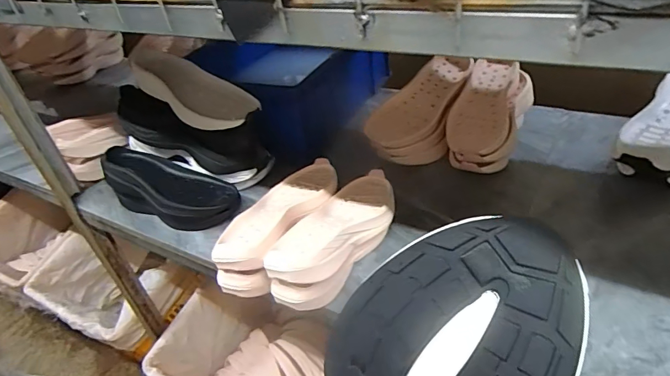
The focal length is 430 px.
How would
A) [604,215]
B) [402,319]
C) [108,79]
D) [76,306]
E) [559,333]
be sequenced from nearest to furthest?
1. [559,333]
2. [402,319]
3. [604,215]
4. [76,306]
5. [108,79]

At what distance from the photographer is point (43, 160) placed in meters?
0.816

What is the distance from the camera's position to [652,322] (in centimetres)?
49.6

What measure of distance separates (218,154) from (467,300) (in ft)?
1.968

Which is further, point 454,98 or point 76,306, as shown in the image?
point 76,306

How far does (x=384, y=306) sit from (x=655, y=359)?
393 mm

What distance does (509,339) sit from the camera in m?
0.222

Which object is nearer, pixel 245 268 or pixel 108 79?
pixel 245 268

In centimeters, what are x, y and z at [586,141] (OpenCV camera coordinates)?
(45.9, -8.4, 79.0)

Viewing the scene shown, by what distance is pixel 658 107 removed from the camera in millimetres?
726

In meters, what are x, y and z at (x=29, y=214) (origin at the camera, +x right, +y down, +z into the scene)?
(-1.287, 0.110, 1.826)

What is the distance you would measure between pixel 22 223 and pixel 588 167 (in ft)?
6.644

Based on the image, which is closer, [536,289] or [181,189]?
[536,289]

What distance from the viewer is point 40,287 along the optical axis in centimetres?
143.6

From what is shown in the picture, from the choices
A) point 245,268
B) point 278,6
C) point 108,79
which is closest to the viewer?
point 278,6

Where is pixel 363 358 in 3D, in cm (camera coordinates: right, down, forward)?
(1.7, 10.3, 26.1)

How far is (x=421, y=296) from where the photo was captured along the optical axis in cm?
24.6

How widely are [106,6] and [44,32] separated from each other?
151.3cm

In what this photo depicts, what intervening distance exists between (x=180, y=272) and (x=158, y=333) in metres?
0.245

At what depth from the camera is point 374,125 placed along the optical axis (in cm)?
79.3

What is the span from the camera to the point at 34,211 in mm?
1831

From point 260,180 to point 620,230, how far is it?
1.927 feet

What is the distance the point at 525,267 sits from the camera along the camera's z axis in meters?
0.227
